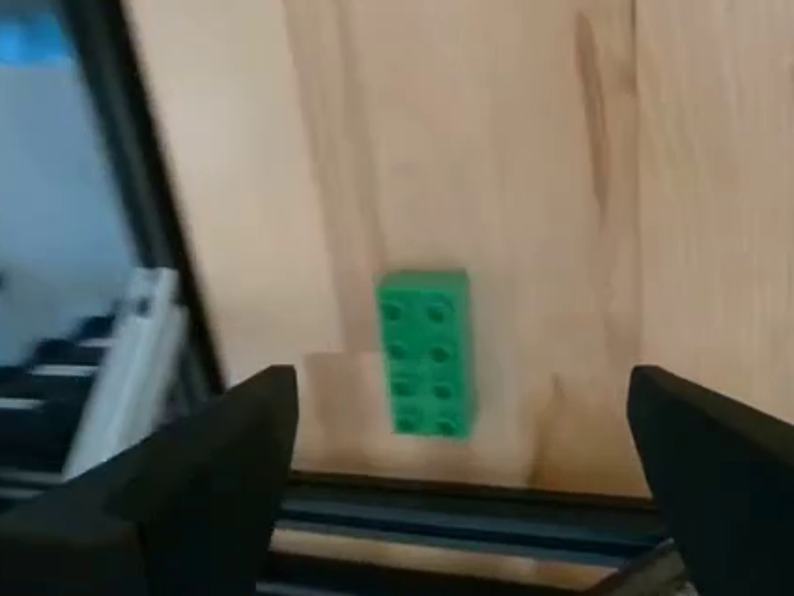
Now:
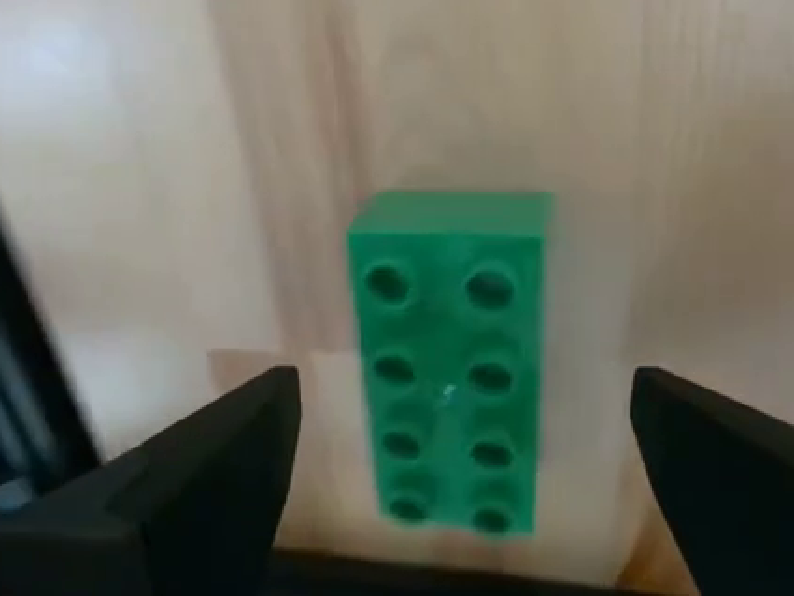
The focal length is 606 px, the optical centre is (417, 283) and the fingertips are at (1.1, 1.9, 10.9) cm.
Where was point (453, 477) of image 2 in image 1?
[427, 406]
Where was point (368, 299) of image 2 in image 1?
[385, 321]
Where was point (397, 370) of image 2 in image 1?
[397, 352]
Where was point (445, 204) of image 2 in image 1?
[421, 278]
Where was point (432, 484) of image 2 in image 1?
[417, 411]
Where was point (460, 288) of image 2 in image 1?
[424, 314]
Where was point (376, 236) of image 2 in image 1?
[391, 291]
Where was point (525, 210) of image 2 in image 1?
[456, 280]
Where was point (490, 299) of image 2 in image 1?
[436, 319]
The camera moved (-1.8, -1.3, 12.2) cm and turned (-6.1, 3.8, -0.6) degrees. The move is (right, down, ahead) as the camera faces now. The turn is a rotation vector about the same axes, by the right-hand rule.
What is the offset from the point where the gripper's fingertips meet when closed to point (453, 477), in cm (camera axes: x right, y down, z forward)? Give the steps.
Same point in image 1: (427, 406)
Lens distortion: small
With the camera's turn undone = (427, 406) rotated by (6.1, -3.8, 0.6) degrees = (386, 340)
Parallax in y = 340 - 477 = -137 px
Pixels from centre = 340 - 283 = 57 px
Depth = (focal length × move down - pixels from centre × move ahead) / parallax = (606 × (-1.3) - 57 × 12.2) / (-137) = (-787.8 - 695.4) / (-137) = -1483.2 / (-137) = 10.8 cm
Right of the camera = (x - centre x) × depth / focal length = (453 - 417) × 10.8 / 606 = 0.6 cm
Down from the camera = (y - centre y) × depth / focal length = (477 - 283) × 10.8 / 606 = 3.5 cm
From the fingertips = (right, down, depth) - fingertips = (0.6, 3.5, 10.8) - (1.1, 1.9, 10.9) = (-0.5, 1.6, -0.1) cm
Would the fingertips close on that exact spot? maybe
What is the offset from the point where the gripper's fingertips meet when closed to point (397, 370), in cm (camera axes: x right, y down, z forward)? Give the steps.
Same point in image 1: (397, 352)
Lens distortion: small
With the camera's turn undone = (397, 352) rotated by (6.1, -3.8, 0.6) degrees = (356, 287)
Parallax in y = 287 - 370 = -83 px
Pixels from centre = 287 - 283 = 4 px
Depth = (focal length × move down - pixels from centre × move ahead) / parallax = (606 × (-1.3) - 4 × 12.2) / (-83) = (-787.8 - 48.8) / (-83) = -836.6 / (-83) = 10.1 cm
Right of the camera = (x - centre x) × depth / focal length = (397 - 417) × 10.1 / 606 = -0.3 cm
Down from the camera = (y - centre y) × depth / focal length = (370 - 283) × 10.1 / 606 = 1.4 cm
From the fingertips = (right, down, depth) - fingertips = (-0.3, 1.4, 10.1) - (1.1, 1.9, 10.9) = (-1.4, -0.5, -0.8) cm
Would the fingertips close on that exact spot? yes
